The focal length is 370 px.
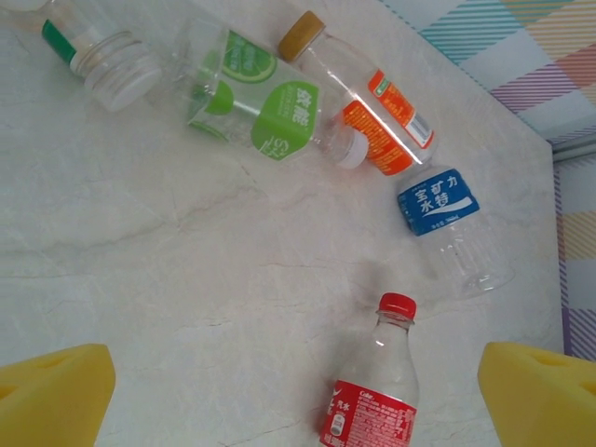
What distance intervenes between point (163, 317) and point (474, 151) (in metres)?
0.447

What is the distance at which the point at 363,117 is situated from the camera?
0.985ft

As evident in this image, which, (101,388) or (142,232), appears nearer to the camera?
(101,388)

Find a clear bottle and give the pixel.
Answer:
(98,56)

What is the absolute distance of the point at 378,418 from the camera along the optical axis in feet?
0.815

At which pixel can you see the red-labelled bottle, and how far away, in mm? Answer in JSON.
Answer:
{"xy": [372, 396], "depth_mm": 256}

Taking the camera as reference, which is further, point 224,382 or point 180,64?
point 224,382

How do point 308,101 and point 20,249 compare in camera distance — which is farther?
point 308,101

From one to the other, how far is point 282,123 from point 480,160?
36.9 cm

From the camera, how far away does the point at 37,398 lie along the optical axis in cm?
6.7

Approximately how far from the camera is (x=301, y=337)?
28.8 centimetres

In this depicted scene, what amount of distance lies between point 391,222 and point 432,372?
0.162 meters

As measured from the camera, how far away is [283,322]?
28.0cm

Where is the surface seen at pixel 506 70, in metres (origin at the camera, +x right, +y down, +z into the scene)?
(0.306, -0.221, 0.519)

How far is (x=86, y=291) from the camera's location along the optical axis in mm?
207

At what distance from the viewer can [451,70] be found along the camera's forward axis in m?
0.487

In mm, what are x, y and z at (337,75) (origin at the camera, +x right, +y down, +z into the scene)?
(36, -120, 295)

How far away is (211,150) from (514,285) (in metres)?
0.458

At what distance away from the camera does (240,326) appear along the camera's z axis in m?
0.259
